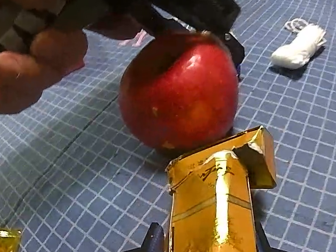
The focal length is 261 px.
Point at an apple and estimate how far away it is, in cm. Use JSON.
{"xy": [180, 94], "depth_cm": 13.4}
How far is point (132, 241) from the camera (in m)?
0.147
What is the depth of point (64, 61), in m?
0.117
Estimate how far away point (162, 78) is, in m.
0.134
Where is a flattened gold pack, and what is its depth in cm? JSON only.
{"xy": [212, 213], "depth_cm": 9.4}
